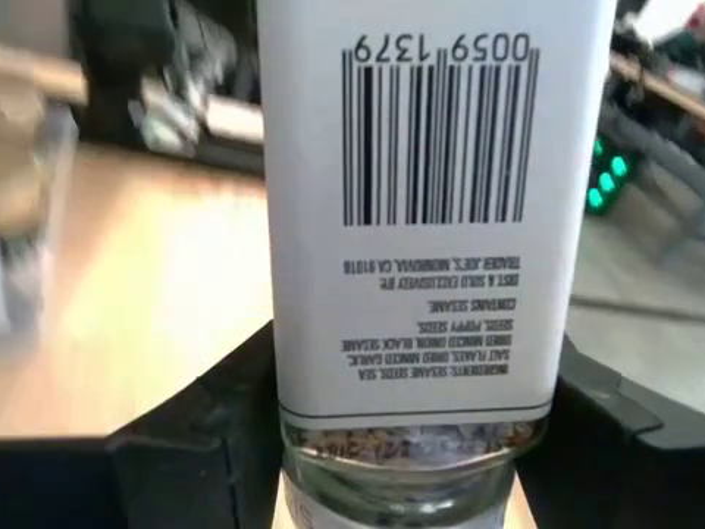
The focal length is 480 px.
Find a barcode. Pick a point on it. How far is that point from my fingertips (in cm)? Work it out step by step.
Where the fingertips would meet: pixel (385, 346), depth ≈ 10.9 cm
Barcode: pixel (438, 115), depth ≈ 5.9 cm
Ahead = object depth - fingertip depth = 5.9 - 10.9 = -5.0 cm
Right of the fingertips ≈ 0.2 cm
Down from the fingertips ≈ -3.7 cm
Distance = √(ahead² + right² + down²) = √((-5.0)² + 0.2² + (-3.7)²) = 6.2 cm
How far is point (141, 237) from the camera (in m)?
0.413
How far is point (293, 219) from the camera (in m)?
0.064
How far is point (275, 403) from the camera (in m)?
0.084
